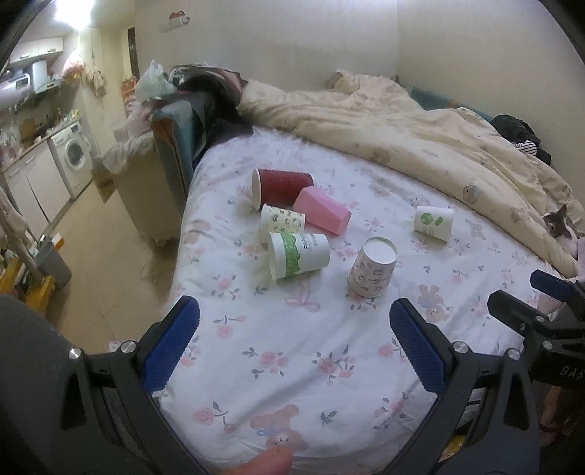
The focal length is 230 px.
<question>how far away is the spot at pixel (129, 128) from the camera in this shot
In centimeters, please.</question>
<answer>65.6 centimeters</answer>
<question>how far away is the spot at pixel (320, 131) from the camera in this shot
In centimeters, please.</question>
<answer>72.0 centimeters</answer>
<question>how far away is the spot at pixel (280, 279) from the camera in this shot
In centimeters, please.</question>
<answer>33.2 centimeters</answer>
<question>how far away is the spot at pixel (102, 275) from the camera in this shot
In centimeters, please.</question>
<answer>88.8 centimeters</answer>
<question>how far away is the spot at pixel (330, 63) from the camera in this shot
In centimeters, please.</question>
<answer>130.1 centimeters</answer>
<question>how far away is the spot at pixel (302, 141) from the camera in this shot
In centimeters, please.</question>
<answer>76.6 centimeters</answer>
